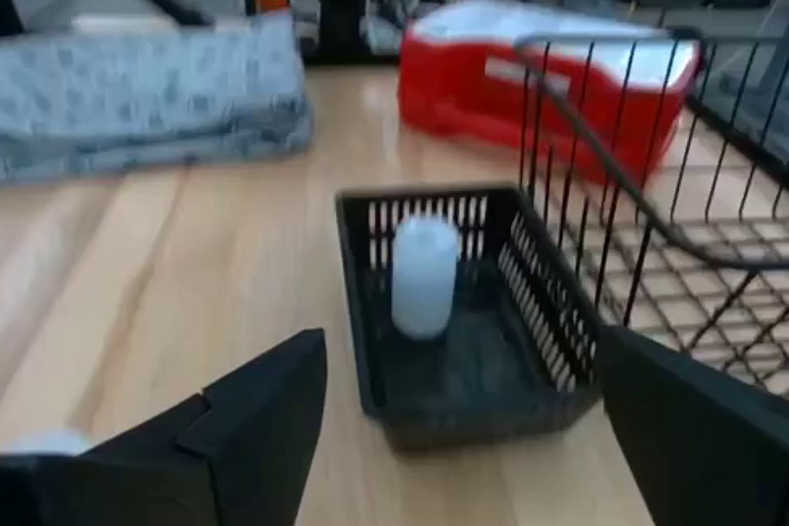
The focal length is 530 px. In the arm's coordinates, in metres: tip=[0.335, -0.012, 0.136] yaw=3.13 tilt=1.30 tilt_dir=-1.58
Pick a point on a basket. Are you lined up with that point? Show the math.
Basket: at (489, 384)
Where the gripper would land if lowered vertically: below the picture
Offset right in the picture ~ 0.032 m
Offset up in the picture ~ 0.106 m
Picture right, in the arm's axes = (cos(yaw), sin(yaw)) = (cos(3.13), sin(3.13)) = (-1.000, 0.012)
Picture up, in the arm's axes = (-sin(yaw), cos(yaw)) = (-0.012, -1.000)
Move = offset right * picture right + offset up * picture up = 0.032 * (-1.000, 0.012) + 0.106 * (-0.012, -1.000) = (-0.033, -0.106) m
New position = tip + move = (0.335, -0.012) + (-0.033, -0.106) = (0.302, -0.118) m
Length of the move = sqrt((-0.033)**2 + (-0.106)**2) = 0.111 m
Lined up (within 0.02 m)? 0.111 >= 0.02, so no
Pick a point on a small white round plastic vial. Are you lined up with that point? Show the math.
Small white round plastic vial: at (427, 238)
Where the gripper would land if lowered vertically: below the picture
Offset right in the picture ~ -0.002 m
Offset up in the picture ~ 0.144 m
Picture right, in the arm's axes = (cos(yaw), sin(yaw)) = (cos(3.13), sin(3.13)) = (-1.000, 0.012)
Picture up, in the arm's axes = (-sin(yaw), cos(yaw)) = (-0.012, -1.000)
Move = offset right * picture right + offset up * picture up = -0.002 * (-1.000, 0.012) + 0.144 * (-0.012, -1.000) = (0.000, -0.144) m
New position = tip + move = (0.335, -0.012) + (0.000, -0.144) = (0.335, -0.156) m
Length of the move = sqrt(0.000**2 + (-0.144)**2) = 0.144 m
Lined up (within 0.02 m)? 0.144 >= 0.02, so no
